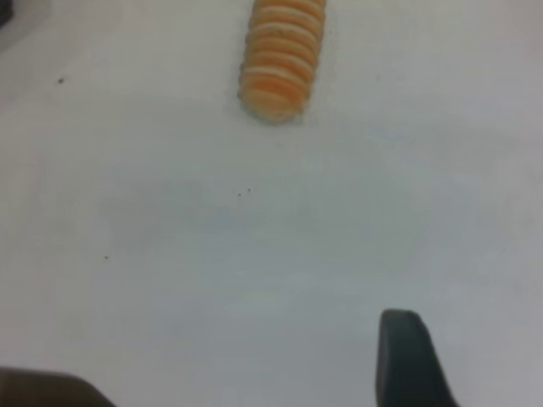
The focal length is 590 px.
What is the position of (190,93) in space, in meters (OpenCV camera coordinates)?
(-0.070, -0.095, 0.507)

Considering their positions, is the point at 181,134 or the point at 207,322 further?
the point at 181,134

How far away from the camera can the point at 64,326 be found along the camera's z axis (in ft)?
1.377

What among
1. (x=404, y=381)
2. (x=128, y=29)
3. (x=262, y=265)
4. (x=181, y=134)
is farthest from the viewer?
(x=128, y=29)

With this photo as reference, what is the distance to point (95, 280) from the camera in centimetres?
43.4

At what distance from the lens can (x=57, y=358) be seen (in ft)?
1.346

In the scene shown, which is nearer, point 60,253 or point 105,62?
point 60,253

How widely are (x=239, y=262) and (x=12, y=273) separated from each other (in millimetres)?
168

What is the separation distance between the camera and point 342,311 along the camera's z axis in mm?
425

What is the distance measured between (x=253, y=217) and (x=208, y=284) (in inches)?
2.50

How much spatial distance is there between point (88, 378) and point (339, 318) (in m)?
0.179

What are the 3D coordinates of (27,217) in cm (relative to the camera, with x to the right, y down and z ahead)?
(-18.8, 1.1, 45.6)

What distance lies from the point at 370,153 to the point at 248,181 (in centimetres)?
10.3

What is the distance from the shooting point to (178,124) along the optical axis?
19.40 inches

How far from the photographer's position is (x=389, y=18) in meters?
0.543

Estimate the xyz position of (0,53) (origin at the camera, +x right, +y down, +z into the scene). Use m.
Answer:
(-0.239, -0.133, 0.524)

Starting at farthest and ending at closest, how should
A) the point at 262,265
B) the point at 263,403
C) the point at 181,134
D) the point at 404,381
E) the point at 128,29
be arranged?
the point at 128,29 > the point at 181,134 > the point at 262,265 > the point at 263,403 > the point at 404,381

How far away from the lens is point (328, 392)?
40.1 cm

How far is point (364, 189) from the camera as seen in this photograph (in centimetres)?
46.7

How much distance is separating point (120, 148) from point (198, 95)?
0.264ft

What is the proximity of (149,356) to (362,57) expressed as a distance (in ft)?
1.019

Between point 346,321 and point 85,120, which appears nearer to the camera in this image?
point 346,321

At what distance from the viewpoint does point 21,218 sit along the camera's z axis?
0.456 metres
